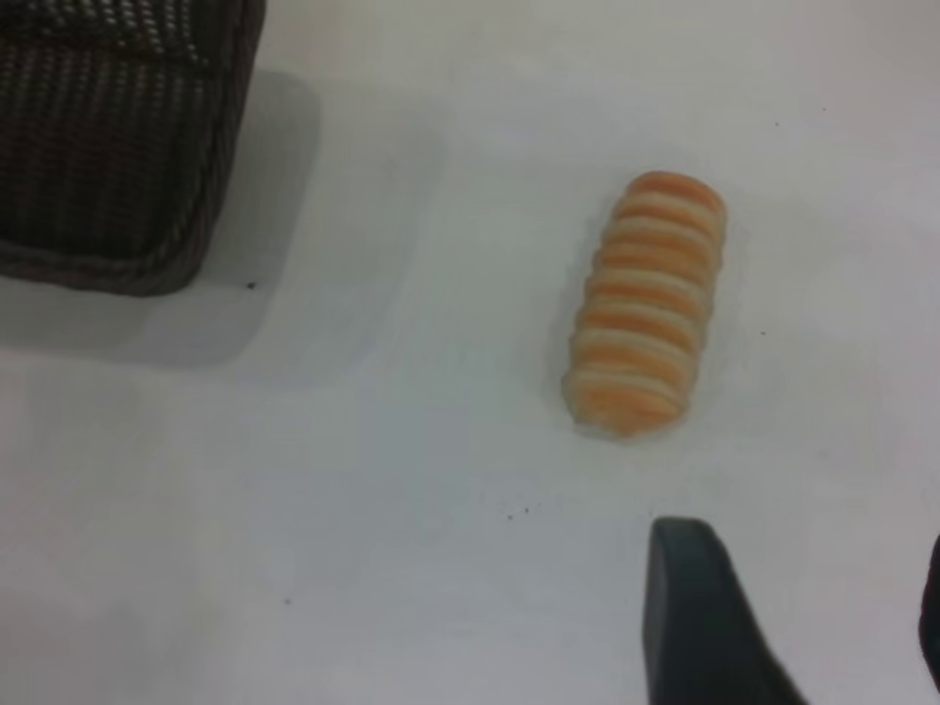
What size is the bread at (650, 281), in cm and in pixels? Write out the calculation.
Real span ≈ 14.1 cm
Edge pixels: (617, 432), (674, 174)
Span in pixels = √((674 - 617)² + (432 - 174)²) = 264 px
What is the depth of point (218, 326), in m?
0.490
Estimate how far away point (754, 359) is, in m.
0.468
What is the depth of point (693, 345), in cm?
43.7
